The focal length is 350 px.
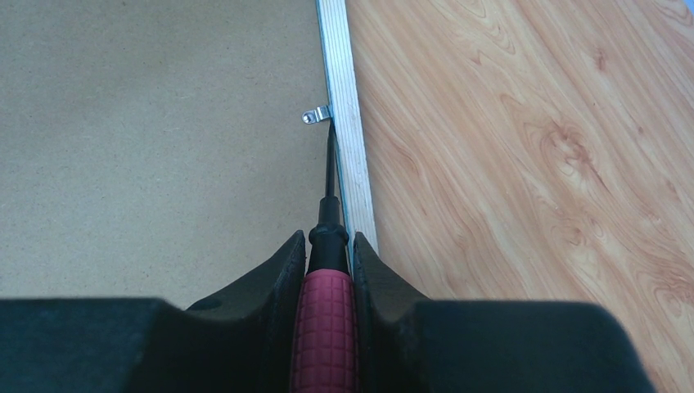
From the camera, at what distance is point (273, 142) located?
0.201m

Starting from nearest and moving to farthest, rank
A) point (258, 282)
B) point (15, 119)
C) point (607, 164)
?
point (258, 282) → point (15, 119) → point (607, 164)

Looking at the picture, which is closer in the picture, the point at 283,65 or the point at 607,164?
the point at 283,65

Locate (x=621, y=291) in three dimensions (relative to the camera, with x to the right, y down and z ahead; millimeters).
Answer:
(183, 64, 230)

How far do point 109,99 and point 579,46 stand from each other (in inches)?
11.98

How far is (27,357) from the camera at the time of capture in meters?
0.031

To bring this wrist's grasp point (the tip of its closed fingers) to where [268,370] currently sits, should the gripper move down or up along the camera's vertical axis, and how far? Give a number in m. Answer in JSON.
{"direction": "down", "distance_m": 0.020}

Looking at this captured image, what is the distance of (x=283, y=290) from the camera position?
0.313 feet

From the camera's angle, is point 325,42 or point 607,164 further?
point 607,164

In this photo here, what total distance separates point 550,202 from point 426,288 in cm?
10.2

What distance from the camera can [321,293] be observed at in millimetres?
115

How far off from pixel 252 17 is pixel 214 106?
0.193 feet

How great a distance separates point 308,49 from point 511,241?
0.173m

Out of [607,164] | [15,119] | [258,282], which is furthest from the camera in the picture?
[607,164]

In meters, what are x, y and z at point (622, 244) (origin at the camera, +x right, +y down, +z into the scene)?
(0.187, 0.033, 0.233)

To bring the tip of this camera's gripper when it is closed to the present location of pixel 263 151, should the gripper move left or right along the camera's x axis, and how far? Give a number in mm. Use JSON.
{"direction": "left", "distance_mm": 39}

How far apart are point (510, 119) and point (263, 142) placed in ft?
0.528

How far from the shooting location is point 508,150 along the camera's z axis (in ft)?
0.754

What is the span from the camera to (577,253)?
0.229m

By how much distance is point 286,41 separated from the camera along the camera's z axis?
0.209m

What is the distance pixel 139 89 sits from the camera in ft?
0.632

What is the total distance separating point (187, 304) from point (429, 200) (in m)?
0.150

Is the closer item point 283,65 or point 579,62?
point 283,65

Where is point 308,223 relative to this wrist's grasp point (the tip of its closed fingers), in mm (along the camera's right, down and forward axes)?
(-14, -3, 50)

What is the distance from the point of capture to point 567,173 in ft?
0.767

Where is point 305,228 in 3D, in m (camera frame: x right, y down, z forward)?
(-0.021, 0.019, 0.198)

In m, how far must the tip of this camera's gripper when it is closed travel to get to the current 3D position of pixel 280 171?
0.067
